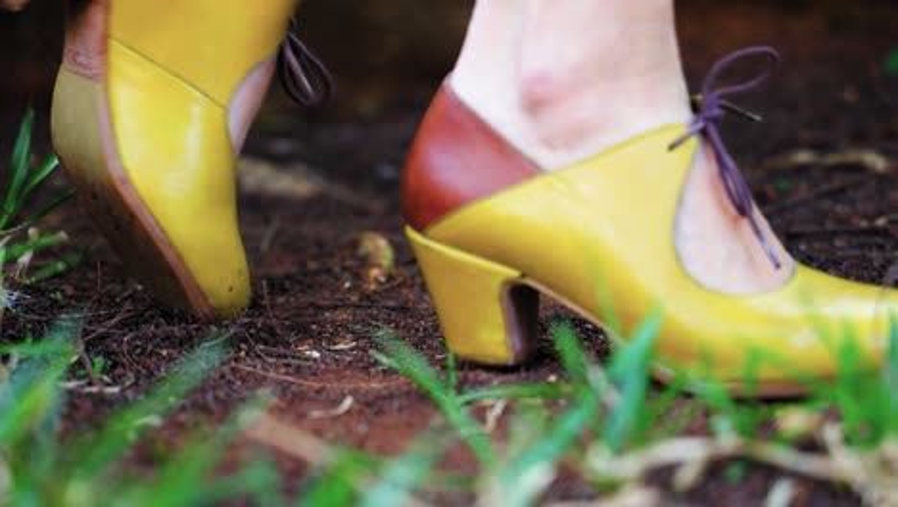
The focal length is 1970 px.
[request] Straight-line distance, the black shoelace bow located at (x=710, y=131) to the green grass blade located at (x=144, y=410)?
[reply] The 3D distance between the black shoelace bow located at (x=710, y=131) and the green grass blade located at (x=144, y=410) comes to 27 centimetres.
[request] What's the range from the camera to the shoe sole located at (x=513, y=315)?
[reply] From where the picture was taken, the shoe sole located at (x=513, y=315) is about 85 centimetres away.
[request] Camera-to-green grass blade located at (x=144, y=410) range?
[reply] The camera is separated from the green grass blade located at (x=144, y=410) by 75 centimetres.
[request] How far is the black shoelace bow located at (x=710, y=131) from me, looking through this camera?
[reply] From the viewpoint of this photo, the black shoelace bow located at (x=710, y=131) is 84 centimetres away.
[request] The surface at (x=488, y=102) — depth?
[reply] Seen from the camera, the surface at (x=488, y=102) lies at a depth of 85 centimetres.
